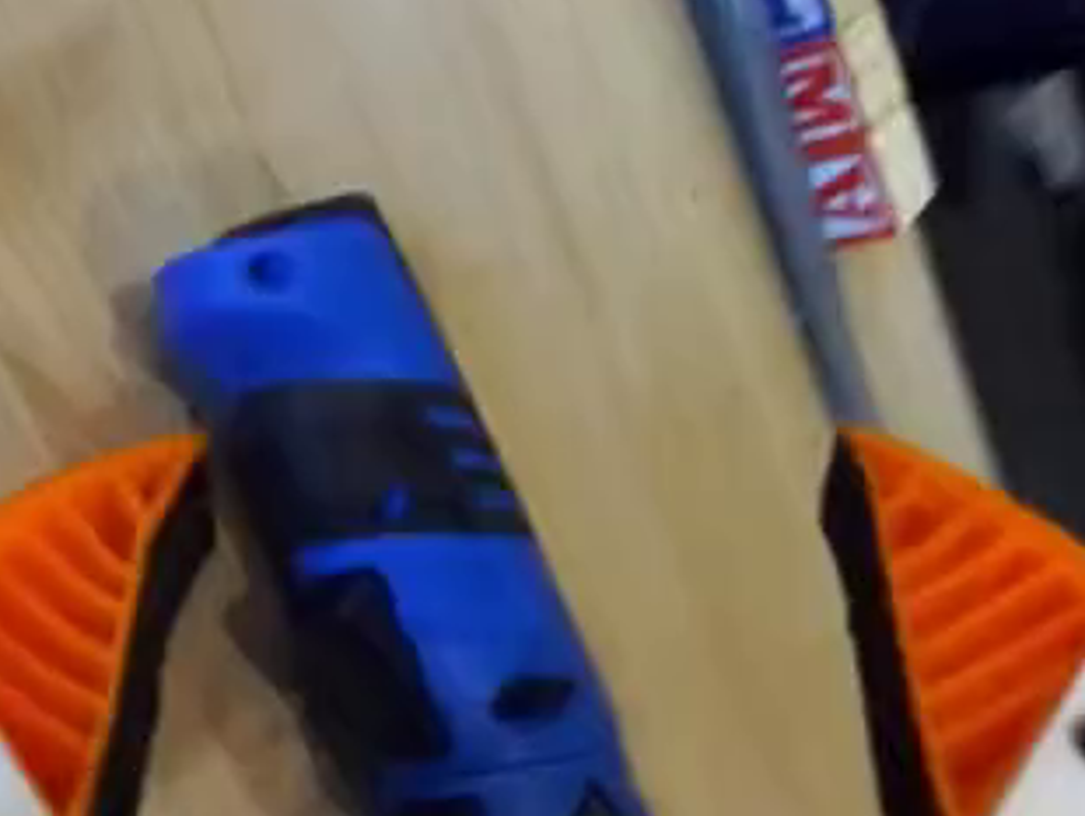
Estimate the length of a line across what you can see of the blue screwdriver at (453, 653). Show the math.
Real size: about 4.8 cm
Edges: (303, 721), (562, 605)
Size in the image = sqrt((562 - 303)^2 + (721 - 605)^2) = 284 px
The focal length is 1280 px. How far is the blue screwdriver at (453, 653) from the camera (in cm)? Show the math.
Distance = focal length * real size / size in the image = 1280 * 4.8 / 284 = 21.6 cm
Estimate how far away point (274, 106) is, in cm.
23.1
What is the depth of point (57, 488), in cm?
18.9
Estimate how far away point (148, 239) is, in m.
0.209
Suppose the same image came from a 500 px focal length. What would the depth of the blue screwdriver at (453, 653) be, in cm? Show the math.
Distance = focal length * real size / size in the image = 500 * 4.8 / 284 = 8.5 cm
